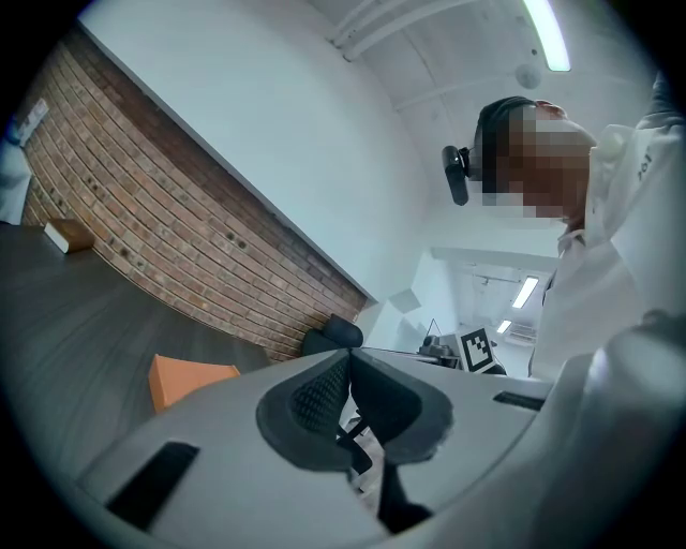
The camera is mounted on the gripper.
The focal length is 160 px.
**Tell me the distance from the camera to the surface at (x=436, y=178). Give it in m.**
About 1.67 metres.

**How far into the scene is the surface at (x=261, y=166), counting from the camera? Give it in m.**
About 0.59 metres.

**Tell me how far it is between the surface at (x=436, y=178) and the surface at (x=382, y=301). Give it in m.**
About 1.66 metres.

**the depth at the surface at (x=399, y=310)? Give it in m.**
About 1.48 metres.

